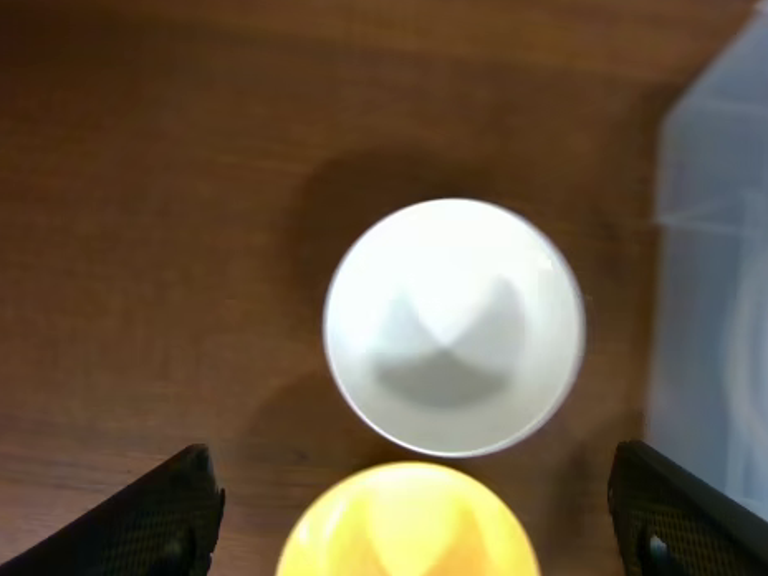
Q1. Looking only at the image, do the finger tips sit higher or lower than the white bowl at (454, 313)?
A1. lower

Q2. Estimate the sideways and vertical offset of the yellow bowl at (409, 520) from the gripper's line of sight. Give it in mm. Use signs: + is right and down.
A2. (-6, 168)

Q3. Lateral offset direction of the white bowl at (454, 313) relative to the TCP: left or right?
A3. right

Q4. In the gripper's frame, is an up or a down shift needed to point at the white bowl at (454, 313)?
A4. down

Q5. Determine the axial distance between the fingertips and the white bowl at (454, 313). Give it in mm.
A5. 191

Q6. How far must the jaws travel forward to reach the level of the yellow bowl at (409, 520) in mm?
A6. 129

